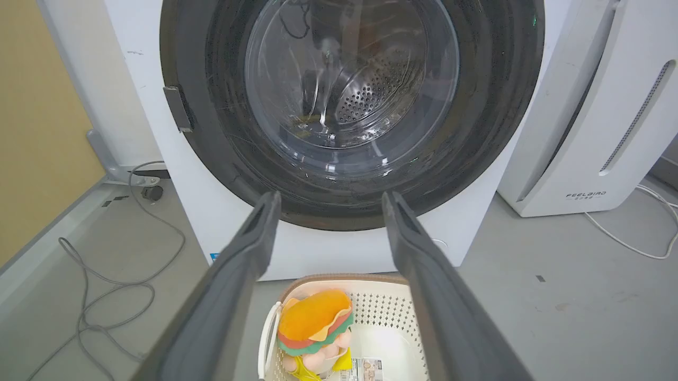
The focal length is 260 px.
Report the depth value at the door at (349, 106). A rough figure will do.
17 in.
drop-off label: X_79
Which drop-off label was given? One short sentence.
The drop-off label is X_79.
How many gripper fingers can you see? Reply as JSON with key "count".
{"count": 2}
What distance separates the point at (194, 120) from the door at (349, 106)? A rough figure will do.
9 in.
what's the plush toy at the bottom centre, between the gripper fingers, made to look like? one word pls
Burger
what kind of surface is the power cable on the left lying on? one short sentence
It's lying on a plain grey floor.
